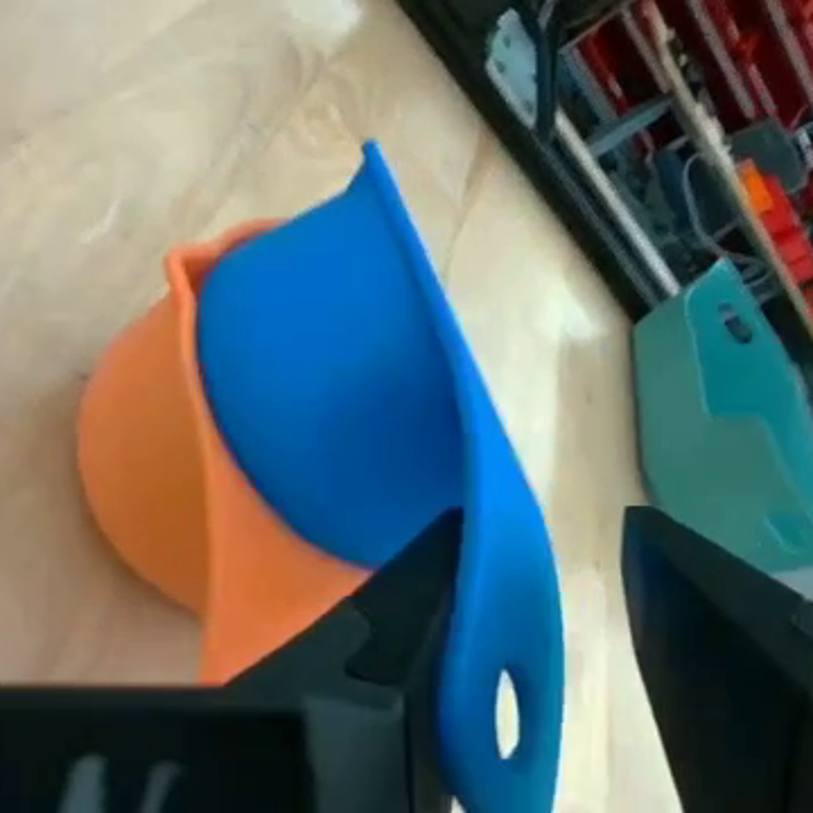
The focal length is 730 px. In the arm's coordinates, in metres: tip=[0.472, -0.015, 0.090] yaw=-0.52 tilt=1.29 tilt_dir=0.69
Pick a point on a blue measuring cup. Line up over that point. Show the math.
Blue measuring cup: pixel (353, 416)
Where the gripper would land: (177, 696)
Gap right in the picture ≈ -0.027 m (measured parallel to the ground, though from here the point appears right of the landing spot)
Gap up in the picture ≈ 0.015 m
Picture right, in the arm's axes = (cos(yaw), sin(yaw)) = (cos(-0.52), sin(-0.52)) = (0.868, -0.497)
Picture up, in the arm's axes = (-sin(yaw), cos(yaw)) = (0.497, 0.868)
Move = gap right · picture right + gap up · picture up = -0.027 · (0.868, -0.497) + 0.015 · (0.497, 0.868) = (-0.016, 0.026) m
New position = tip + move = (0.472, -0.015) + (-0.016, 0.026) = (0.456, 0.011) m
Distance to move = √((-0.016)² + 0.026²) = 0.031 m
Lined up to begin with (within 0.02 m)? 0.031 ≥ 0.02, so no
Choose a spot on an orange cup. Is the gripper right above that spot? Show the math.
Orange cup: pixel (283, 579)
Where the gripper would land: (177, 696)
Gap right in the picture ≈ -0.015 m (measured parallel to the ground, though from here the point appears right of the landing spot)
Gap up in the picture ≈ 0.000 m
Picture right, in the arm's axes = (cos(yaw), sin(yaw)) = (cos(-0.52), sin(-0.52)) = (0.868, -0.497)
Picture up, in the arm's axes = (-sin(yaw), cos(yaw)) = (0.497, 0.868)
Move = gap right · picture right + gap up · picture up = -0.015 · (0.868, -0.497) + 0.000 · (0.497, 0.868) = (-0.013, 0.007) m
New position = tip + move = (0.472, -0.015) + (-0.013, 0.007) = (0.459, -0.008) m
Distance to move = √((-0.013)² + 0.007²) = 0.015 m
Lined up (within 0.02 m)? 0.015 < 0.02, so yes
